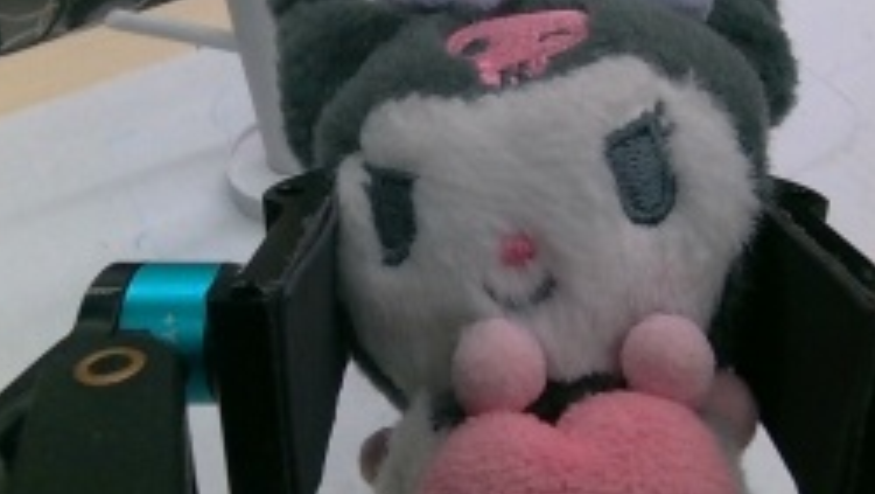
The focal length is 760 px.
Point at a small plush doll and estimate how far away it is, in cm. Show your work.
Location: (537, 106)
Endpoints: (342, 282), (749, 234)
Size in pixels = √((749 − 342)² + (282 − 234)²) = 410 px
Actual size ≈ 4.7 cm
Distance from the camera = focal length × actual size ÷ size in pixels = 760 × 4.7 ÷ 410 = 8.7 cm
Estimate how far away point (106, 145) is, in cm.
36.9
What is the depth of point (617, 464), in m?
0.066
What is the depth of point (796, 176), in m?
0.358
